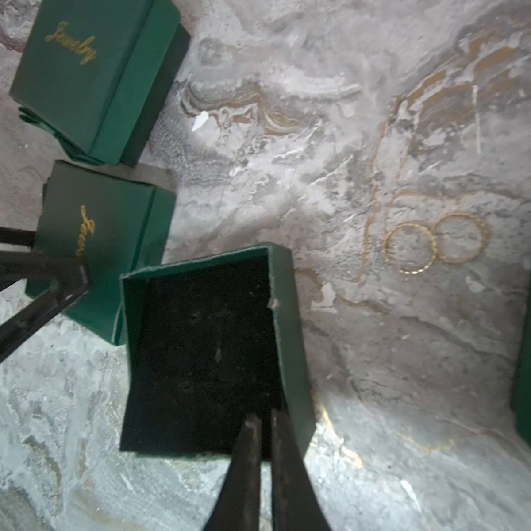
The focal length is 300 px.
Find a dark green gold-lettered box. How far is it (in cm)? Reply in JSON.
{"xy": [104, 52], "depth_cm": 15.2}
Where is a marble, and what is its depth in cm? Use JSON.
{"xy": [384, 115], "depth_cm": 13.7}
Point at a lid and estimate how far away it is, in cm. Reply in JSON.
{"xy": [83, 36], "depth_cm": 15.8}
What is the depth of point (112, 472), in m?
0.184
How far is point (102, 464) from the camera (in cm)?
18.7
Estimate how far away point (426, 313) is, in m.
0.127
